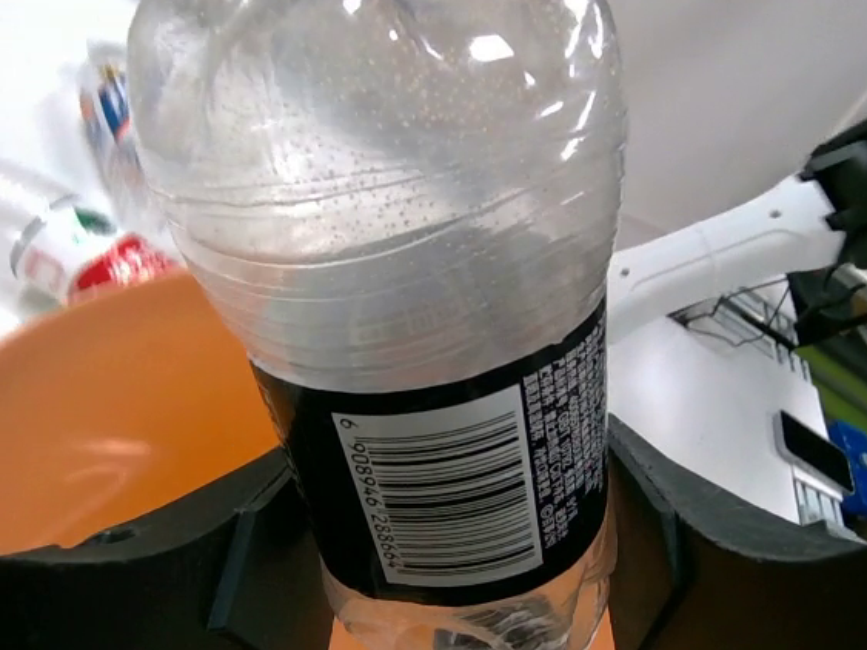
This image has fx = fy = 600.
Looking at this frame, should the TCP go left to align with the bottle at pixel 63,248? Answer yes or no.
yes

